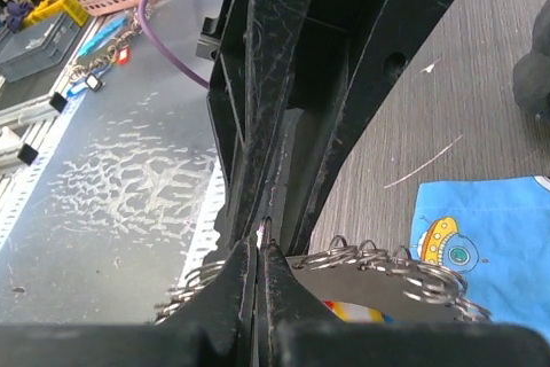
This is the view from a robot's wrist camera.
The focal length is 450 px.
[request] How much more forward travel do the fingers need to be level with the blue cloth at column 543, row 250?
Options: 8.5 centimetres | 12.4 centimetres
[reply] 8.5 centimetres
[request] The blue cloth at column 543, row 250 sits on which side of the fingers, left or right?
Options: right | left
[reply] right
